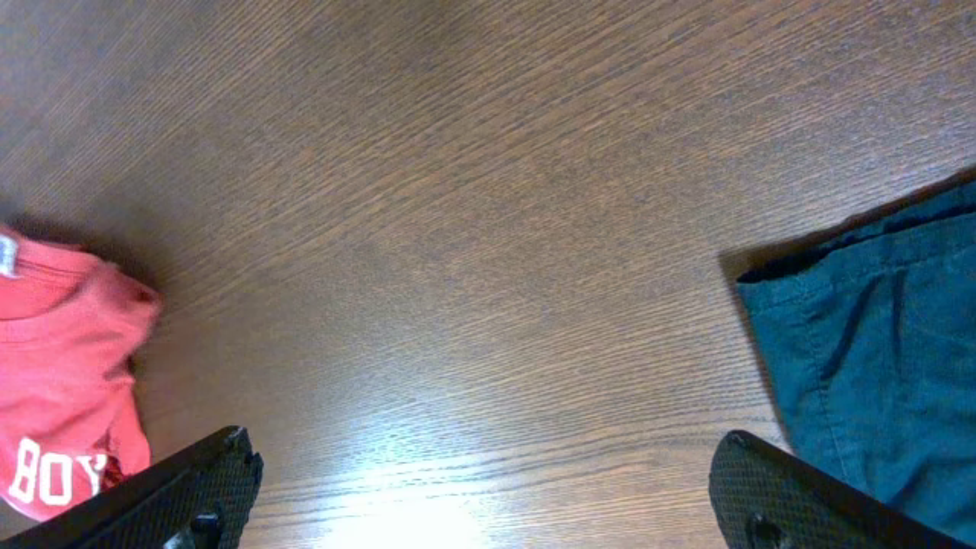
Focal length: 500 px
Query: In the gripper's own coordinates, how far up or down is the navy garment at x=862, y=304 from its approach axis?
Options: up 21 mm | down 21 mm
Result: down 21 mm
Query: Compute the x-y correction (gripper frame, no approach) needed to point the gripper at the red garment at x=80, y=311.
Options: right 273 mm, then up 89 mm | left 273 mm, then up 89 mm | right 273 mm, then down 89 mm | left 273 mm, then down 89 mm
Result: left 273 mm, then down 89 mm
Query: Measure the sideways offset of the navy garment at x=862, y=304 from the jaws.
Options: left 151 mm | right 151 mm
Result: right 151 mm
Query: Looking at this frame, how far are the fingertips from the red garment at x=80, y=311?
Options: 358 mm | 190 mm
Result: 358 mm
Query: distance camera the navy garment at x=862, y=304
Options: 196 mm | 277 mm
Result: 196 mm
